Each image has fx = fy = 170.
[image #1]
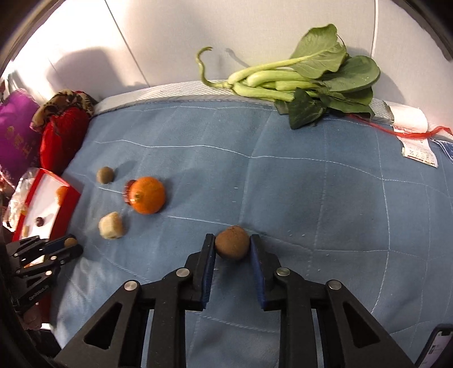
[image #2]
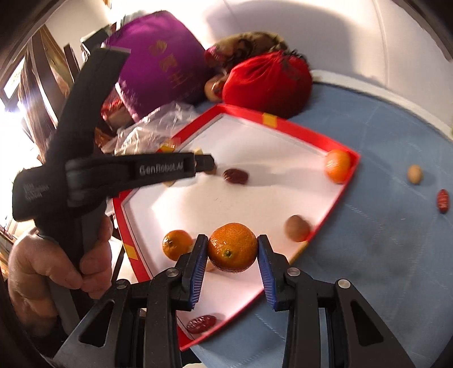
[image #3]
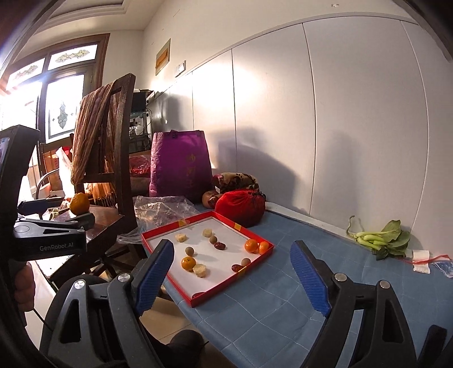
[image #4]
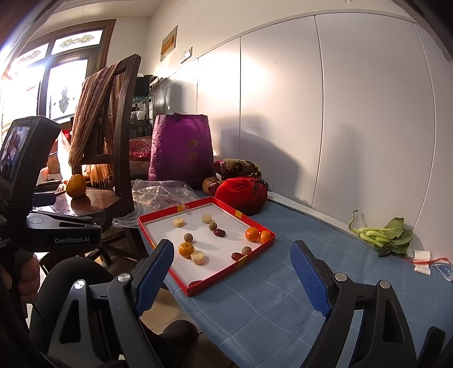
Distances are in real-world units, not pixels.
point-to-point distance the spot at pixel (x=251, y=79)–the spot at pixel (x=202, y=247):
68.9 cm
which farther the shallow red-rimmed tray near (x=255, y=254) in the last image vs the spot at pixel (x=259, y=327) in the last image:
the shallow red-rimmed tray near (x=255, y=254) in the last image
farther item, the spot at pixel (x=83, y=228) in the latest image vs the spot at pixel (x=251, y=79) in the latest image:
the spot at pixel (x=251, y=79) in the latest image
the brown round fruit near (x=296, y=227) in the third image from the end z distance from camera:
13.8 cm
